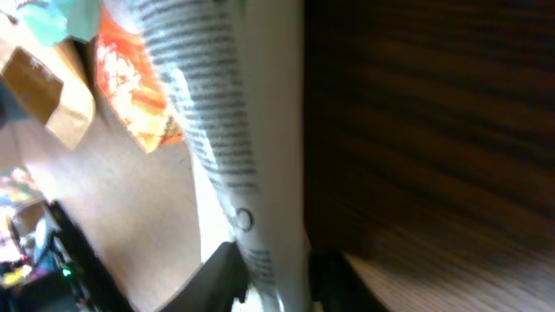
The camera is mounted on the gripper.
which of pixel (489, 202) and pixel (115, 196) does the camera see from farther away
A) pixel (489, 202) B) pixel (115, 196)
B

So how far away from us is pixel (68, 165) in this picture?
A) 38.2 centimeters B) 20.4 centimeters
A

Checking: how far is pixel (254, 232) from my camera right now?
A) 5.6 centimeters B) 7.9 centimeters
B

Need to know the nearer one: pixel (351, 104) or pixel (505, 70).
A) pixel (351, 104) B) pixel (505, 70)
B

how about pixel (417, 135), is it farther than 5.9 centimeters from the camera
A) No B) Yes
B

Please determine how far apart pixel (115, 196) and pixel (489, 202) are.
A) 45.1 centimeters B) 29.0 centimeters
B

Find the real distance, not the image one, between pixel (68, 165) and pixel (254, 232).
A) 41.2 centimeters B) 13.8 centimeters C) 23.8 centimeters
A

how far between pixel (417, 135) and pixel (351, 104)
A) 0.2 centimeters B) 2.1 centimeters C) 0.5 centimeters D) 1.0 centimeters
B

